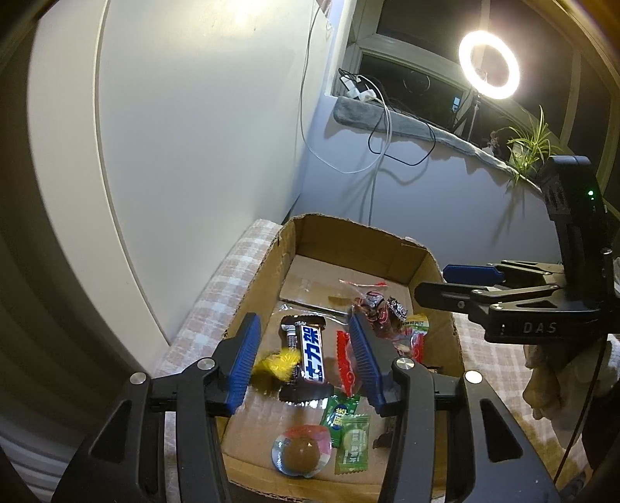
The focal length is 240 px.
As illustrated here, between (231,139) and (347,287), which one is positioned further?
(347,287)

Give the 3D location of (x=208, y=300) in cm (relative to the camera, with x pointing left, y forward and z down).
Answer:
(10.1, 23.2, 4.3)

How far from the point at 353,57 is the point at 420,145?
2.775 ft

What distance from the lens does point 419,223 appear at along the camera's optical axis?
27.59 inches

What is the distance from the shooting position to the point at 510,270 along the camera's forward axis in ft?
0.486

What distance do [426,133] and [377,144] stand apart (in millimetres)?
148

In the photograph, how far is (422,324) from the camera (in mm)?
216

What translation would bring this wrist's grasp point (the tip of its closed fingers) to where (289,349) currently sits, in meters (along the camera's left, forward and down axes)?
(0.013, 0.050, 0.037)

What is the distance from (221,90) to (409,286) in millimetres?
301

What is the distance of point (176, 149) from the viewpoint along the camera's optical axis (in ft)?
0.454

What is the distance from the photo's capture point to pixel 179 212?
170mm

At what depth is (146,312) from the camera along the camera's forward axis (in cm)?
14.6

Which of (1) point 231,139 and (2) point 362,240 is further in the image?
(2) point 362,240

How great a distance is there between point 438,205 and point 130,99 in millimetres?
766

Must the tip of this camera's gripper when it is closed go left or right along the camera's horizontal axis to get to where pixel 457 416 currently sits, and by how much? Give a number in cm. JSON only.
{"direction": "right", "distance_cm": 5.0}

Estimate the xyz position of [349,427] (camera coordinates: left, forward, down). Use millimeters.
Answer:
(-32, 143, 125)

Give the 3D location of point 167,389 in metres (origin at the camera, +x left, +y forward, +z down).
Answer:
(0.048, 0.064, 0.045)

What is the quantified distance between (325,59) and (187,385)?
2.211 feet

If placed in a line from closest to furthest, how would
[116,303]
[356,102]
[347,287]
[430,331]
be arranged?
[116,303]
[430,331]
[347,287]
[356,102]

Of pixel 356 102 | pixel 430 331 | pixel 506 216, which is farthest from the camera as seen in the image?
pixel 506 216

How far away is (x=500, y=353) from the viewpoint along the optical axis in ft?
0.742

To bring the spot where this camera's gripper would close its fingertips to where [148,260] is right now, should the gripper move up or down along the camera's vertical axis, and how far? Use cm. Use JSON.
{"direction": "up", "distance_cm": 3.3}

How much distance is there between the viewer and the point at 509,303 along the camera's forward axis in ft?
0.300

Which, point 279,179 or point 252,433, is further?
point 279,179

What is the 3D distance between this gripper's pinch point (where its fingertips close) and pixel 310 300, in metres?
0.115

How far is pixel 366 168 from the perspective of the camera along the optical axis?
645mm

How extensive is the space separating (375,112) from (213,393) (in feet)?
2.226
